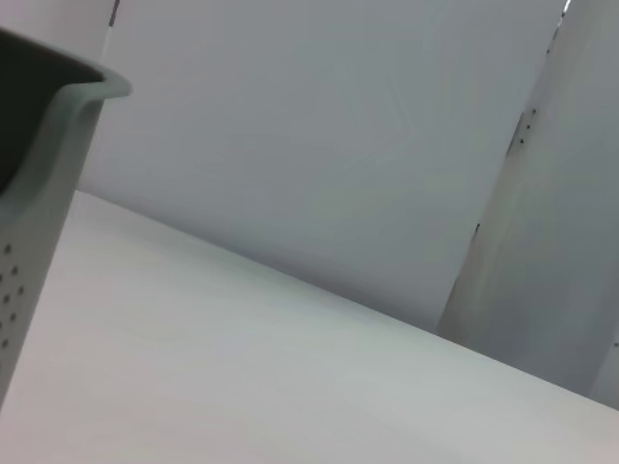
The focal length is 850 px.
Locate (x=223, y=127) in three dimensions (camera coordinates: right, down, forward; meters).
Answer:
(-0.086, -0.105, 0.840)

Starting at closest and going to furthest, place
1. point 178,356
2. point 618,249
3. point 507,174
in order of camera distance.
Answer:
point 178,356
point 507,174
point 618,249

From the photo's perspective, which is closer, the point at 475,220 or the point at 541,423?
the point at 541,423

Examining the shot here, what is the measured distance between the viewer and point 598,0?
2.543 ft

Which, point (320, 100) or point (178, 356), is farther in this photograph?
point (320, 100)

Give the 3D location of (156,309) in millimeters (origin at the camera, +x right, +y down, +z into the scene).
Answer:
(-115, 58, 641)

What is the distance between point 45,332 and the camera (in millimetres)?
548

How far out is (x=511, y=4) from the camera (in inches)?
30.08

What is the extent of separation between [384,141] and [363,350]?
219mm

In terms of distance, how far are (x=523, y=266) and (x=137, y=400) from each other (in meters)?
0.486

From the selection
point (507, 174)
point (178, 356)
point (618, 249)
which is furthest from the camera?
point (618, 249)

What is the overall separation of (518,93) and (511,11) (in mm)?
75

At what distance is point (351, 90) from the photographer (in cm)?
80.8

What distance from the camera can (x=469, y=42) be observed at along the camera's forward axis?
30.61 inches

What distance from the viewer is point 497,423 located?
0.645 m

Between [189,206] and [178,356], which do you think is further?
[189,206]

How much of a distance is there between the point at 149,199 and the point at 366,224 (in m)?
0.224

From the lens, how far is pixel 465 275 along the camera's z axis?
0.836 m

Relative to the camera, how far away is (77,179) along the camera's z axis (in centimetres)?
31.5

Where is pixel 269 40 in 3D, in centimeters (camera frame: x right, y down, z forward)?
(-3.9, -18.5, 81.2)

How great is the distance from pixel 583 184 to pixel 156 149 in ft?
1.438

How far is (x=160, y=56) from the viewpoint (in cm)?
83.6

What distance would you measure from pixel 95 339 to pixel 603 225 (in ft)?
1.943
